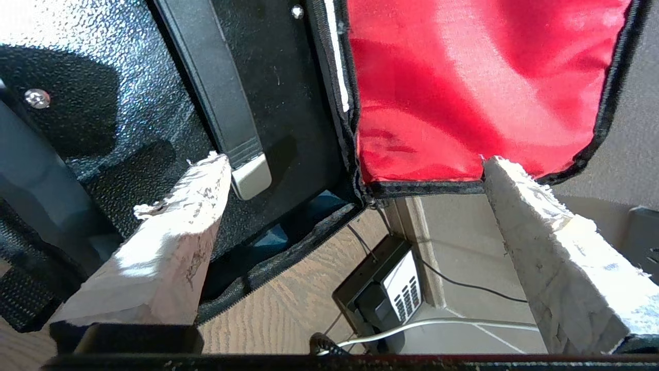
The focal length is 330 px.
Q: how far away is the case at <128, 129> from the camera in this shot
[centimetres] Format: JSON
A: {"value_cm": 17.5}
Q: Work out how far the spot at <520, 141> is from the camera's viewpoint. [centimetres] Format: JSON
A: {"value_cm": 23.6}
Q: Give the depth of the black telephone at <386, 288> relative to the camera. [centimetres] Format: JSON
A: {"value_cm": 56.8}
Q: So which is further, the spot at <18, 314> or the spot at <441, 135>? Format: JSON
A: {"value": "spot at <441, 135>"}
Q: At what distance from the camera does the spot at <521, 190> appear, in centimetres? Format: JSON
A: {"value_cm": 9.9}
Q: If you stretched a string from the case at <128, 129> straight to the black telephone at <386, 288>, how long would it be, in centimetres? Format: JSON
A: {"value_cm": 48.9}
